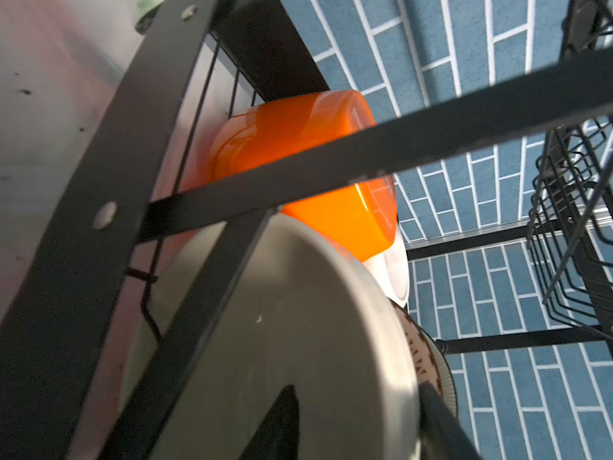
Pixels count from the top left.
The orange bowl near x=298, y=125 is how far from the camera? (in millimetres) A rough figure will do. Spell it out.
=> One hundred sixty-three millimetres
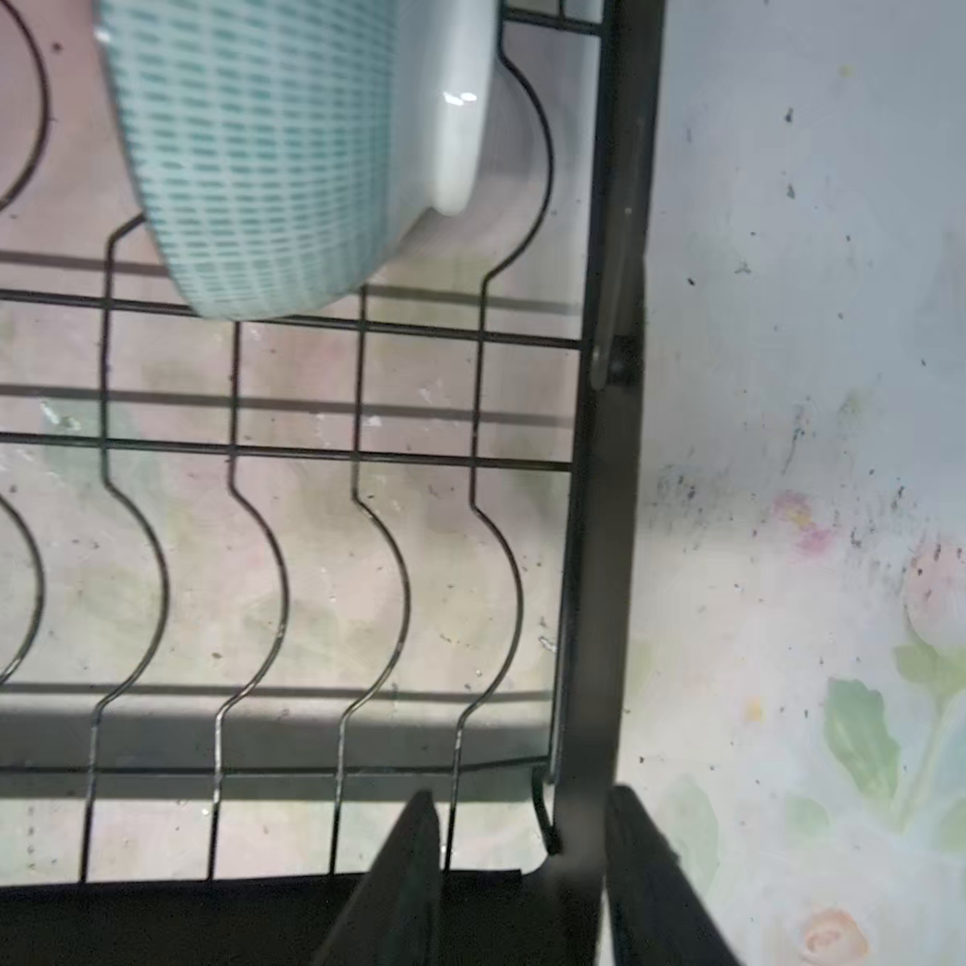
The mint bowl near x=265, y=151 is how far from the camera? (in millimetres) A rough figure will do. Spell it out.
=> Ninety-three millimetres
